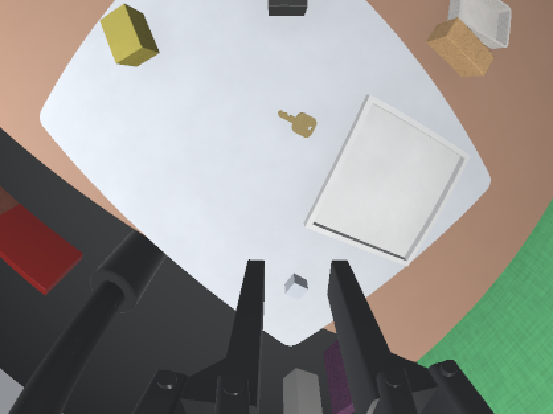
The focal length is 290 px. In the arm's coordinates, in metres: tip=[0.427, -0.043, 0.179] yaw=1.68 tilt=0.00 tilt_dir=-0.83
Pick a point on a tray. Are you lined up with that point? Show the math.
Tray: at (386, 184)
Going straight down, the gripper lands at: (282, 151)
Offset right in the image ≈ 0.140 m
Offset up in the image ≈ -0.039 m
Image right, in the arm's axes = (cos(yaw), sin(yaw)) = (cos(1.68), sin(1.68)) = (-0.109, 0.994)
Image up, in the arm's axes = (-sin(yaw), cos(yaw)) = (-0.994, -0.109)
Move = offset right × image right + offset up × image up = 0.140 × (-0.109, 0.994) + (-0.039) × (-0.994, -0.109) = (0.024, 0.143) m
Goal = tip + move = (0.427, -0.043) + (0.024, 0.143) = (0.451, 0.100) m
Distance to move = √(0.024² + 0.143²) = 0.145 m
Lined up (within 0.02 m)? 0.145 ≥ 0.02, so no
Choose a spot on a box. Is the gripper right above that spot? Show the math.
Box: at (461, 48)
Going straight down, the gripper lands at: (282, 151)
Offset right in the image ≈ 0.206 m
Offset up in the image ≈ 0.142 m
Image right, in the arm's axes = (cos(yaw), sin(yaw)) = (cos(1.68), sin(1.68)) = (-0.109, 0.994)
Image up, in the arm's axes = (-sin(yaw), cos(yaw)) = (-0.994, -0.109)
Move = offset right × image right + offset up × image up = 0.206 × (-0.109, 0.994) + 0.142 × (-0.994, -0.109) = (-0.164, 0.189) m
Goal = tip + move = (0.427, -0.043) + (-0.164, 0.189) = (0.263, 0.146) m
Distance to move = √((-0.164)² + 0.189²) = 0.250 m
Lined up (within 0.02 m)? 0.250 ≥ 0.02, so no
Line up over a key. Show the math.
Key: at (300, 123)
Going straight down, the gripper lands at: (282, 151)
Offset right in the image ≈ 0.021 m
Offset up in the image ≈ 0.036 m
Image right, in the arm's axes = (cos(yaw), sin(yaw)) = (cos(1.68), sin(1.68)) = (-0.109, 0.994)
Image up, in the arm's axes = (-sin(yaw), cos(yaw)) = (-0.994, -0.109)
Move = offset right × image right + offset up × image up = 0.021 × (-0.109, 0.994) + 0.036 × (-0.994, -0.109) = (-0.038, 0.017) m
Goal = tip + move = (0.427, -0.043) + (-0.038, 0.017) = (0.389, -0.026) m
Distance to move = √((-0.038)² + 0.017²) = 0.042 m
Lined up to begin with (within 0.02 m)? 0.042 ≥ 0.02, so no
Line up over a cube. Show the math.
Cube: at (295, 286)
Going straight down, the gripper lands at: (282, 151)
Offset right in the image ≈ 0.022 m
Offset up in the image ≈ -0.184 m
Image right, in the arm's axes = (cos(yaw), sin(yaw)) = (cos(1.68), sin(1.68)) = (-0.109, 0.994)
Image up, in the arm's axes = (-sin(yaw), cos(yaw)) = (-0.994, -0.109)
Move = offset right × image right + offset up × image up = 0.022 × (-0.109, 0.994) + (-0.184) × (-0.994, -0.109) = (0.180, 0.042) m
Goal = tip + move = (0.427, -0.043) + (0.180, 0.042) = (0.607, -0.001) m
Distance to move = √(0.180² + 0.042²) = 0.185 m
Lined up to begin with (within 0.02 m)? 0.185 ≥ 0.02, so no
